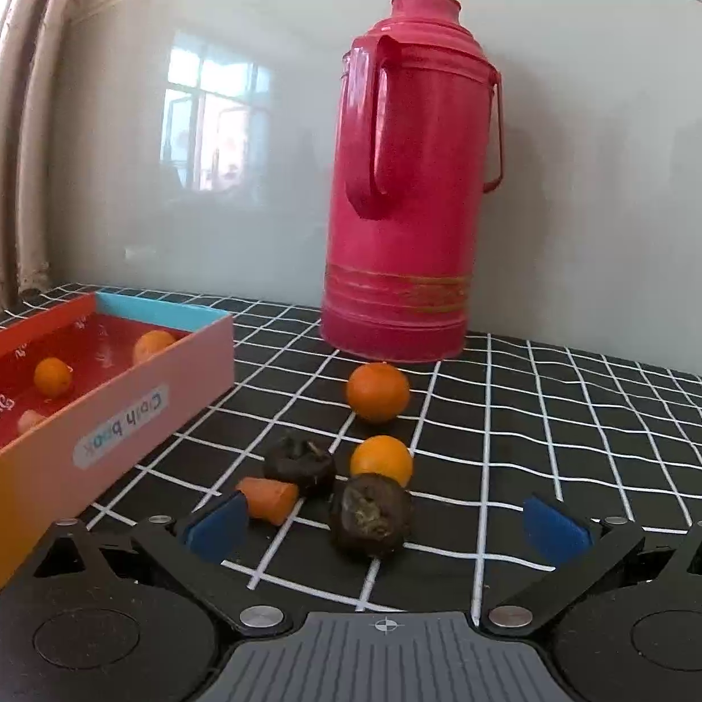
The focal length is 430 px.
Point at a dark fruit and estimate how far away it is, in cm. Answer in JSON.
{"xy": [372, 510], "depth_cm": 17.5}
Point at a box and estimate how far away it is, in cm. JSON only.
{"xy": [154, 390], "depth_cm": 22.0}
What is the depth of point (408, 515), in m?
0.18
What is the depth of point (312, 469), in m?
0.21
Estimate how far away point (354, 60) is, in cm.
24.7
